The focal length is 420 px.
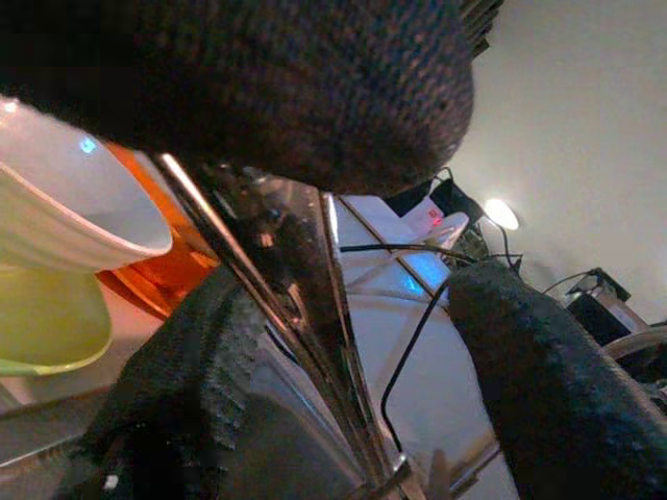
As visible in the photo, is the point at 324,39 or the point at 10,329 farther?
the point at 10,329

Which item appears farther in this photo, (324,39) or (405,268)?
(405,268)

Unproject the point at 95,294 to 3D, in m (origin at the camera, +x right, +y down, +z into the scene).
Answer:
(-0.140, 0.028, 0.244)

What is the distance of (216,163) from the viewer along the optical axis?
2.03 inches

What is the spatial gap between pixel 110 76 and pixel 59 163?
24.8 centimetres

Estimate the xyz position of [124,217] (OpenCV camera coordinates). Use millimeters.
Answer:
(-128, -18, 256)

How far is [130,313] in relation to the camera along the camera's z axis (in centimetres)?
30.2

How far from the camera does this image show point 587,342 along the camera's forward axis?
68 mm

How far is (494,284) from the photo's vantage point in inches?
3.49

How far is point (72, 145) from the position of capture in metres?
0.256

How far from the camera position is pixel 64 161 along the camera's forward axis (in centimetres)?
24.8

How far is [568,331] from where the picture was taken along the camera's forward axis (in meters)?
0.069

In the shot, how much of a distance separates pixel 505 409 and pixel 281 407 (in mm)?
386

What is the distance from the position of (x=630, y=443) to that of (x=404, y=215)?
0.567 meters

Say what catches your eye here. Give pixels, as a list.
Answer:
- shiny metal strip (302, 333)

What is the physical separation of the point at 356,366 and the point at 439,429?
0.499 m

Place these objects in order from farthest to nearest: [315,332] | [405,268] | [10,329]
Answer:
1. [405,268]
2. [10,329]
3. [315,332]

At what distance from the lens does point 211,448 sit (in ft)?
0.204
